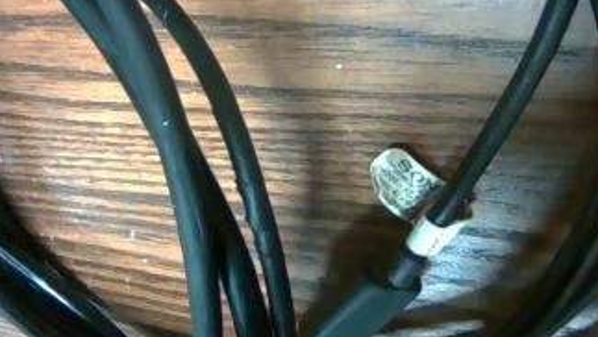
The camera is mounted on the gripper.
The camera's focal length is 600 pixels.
Input: what is distance of the spot at <8, 126> to the camera
(A) 1.2 in (B) 5.2 in (C) 2.5 in (D) 0.5 in
Output: B
Input: Check: the spot at <113, 271> nearer than 10 in to camera?
(A) Yes (B) No
Output: A
Input: Tell me how far into the scene the spot at <117, 200> sits, measured from the camera.
(A) 34.6 in (B) 9.5 in (C) 5.0 in (D) 18.2 in
Output: C
Input: Say the depth of the spot at <532, 299>.
(A) 3.6 in (B) 5.8 in
Output: A
Input: What's the depth of the spot at <128, 139> in this frame?
(A) 2.6 in (B) 4.7 in
Output: B
Input: How far is it from the spot at <117, 200> over to the spot at <573, 17>?
(A) 3.7 in (B) 2.4 in (C) 1.6 in (D) 1.0 in
Output: A
Input: Give me the depth of the spot at <469, 219>.
(A) 6.7 in (B) 2.0 in (C) 3.6 in
Output: C
Input: How far from the camera would you say the spot at <573, 17> is?
(A) 5.2 in (B) 1.7 in (C) 9.3 in (D) 3.0 in
Output: D
